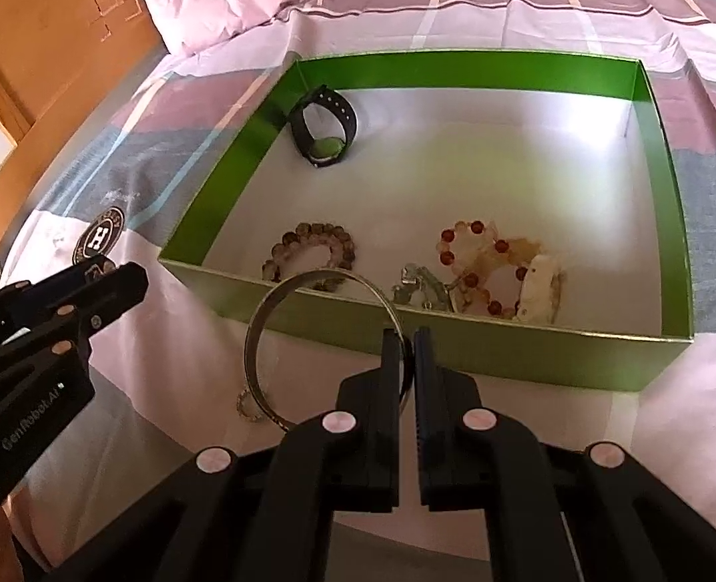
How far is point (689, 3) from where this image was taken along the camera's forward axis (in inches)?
12.31

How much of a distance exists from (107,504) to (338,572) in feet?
0.587

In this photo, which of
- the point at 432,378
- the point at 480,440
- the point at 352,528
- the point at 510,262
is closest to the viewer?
the point at 480,440

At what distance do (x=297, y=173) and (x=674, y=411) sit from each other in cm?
32.0

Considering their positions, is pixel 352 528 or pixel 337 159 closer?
pixel 352 528

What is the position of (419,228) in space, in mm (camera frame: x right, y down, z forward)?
(41, -42, 271)

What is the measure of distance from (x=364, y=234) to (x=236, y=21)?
0.514 meters

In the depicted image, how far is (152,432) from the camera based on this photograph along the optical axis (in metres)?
0.251

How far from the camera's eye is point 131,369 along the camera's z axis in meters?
0.281

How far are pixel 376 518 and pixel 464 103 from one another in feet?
0.945

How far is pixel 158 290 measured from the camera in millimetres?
314

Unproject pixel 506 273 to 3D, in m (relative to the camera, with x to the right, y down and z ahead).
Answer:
(0.083, -0.009, 0.221)

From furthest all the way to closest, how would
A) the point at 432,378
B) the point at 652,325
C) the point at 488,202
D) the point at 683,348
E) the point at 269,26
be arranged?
the point at 269,26
the point at 488,202
the point at 652,325
the point at 683,348
the point at 432,378

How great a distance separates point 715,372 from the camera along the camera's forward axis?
0.527 feet

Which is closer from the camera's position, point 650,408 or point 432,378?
point 432,378

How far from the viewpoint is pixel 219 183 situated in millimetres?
261

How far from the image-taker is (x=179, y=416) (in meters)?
0.251

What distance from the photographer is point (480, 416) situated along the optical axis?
81 mm

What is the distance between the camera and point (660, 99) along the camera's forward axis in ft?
0.853

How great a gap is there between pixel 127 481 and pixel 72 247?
0.975ft

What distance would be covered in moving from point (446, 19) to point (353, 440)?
1.661ft

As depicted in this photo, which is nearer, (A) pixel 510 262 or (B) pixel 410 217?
(A) pixel 510 262

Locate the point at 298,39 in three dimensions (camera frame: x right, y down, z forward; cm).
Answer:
(-8.5, -31.6, 45.1)
